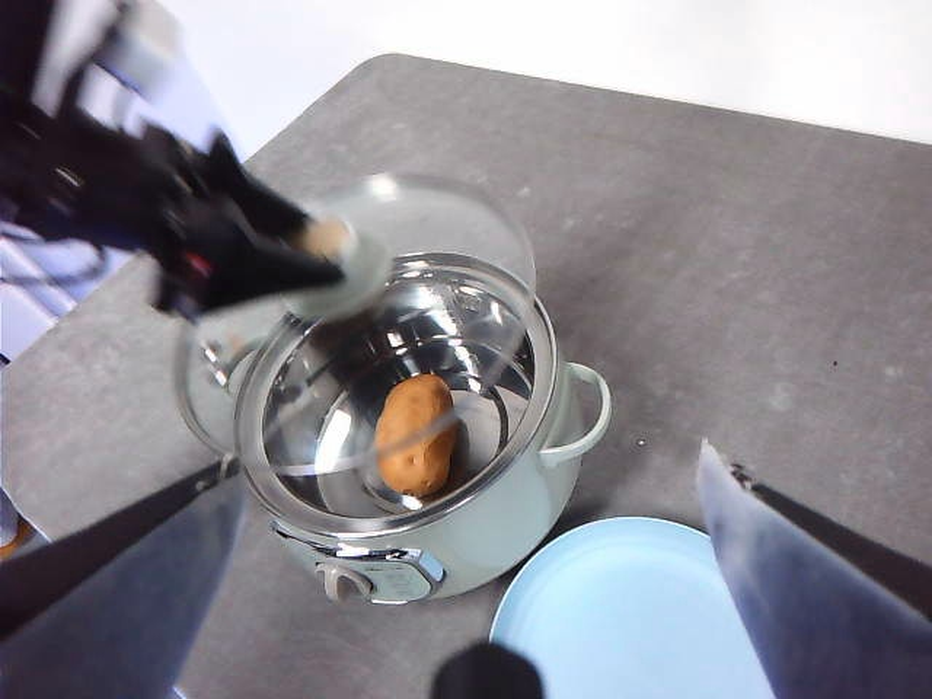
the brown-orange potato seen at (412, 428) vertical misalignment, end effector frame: 15.1 cm down
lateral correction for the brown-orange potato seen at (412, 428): Left
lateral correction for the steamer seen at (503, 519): Right
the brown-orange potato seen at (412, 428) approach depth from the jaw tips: 29.9 cm
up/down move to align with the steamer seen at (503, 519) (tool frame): 18.5 cm down
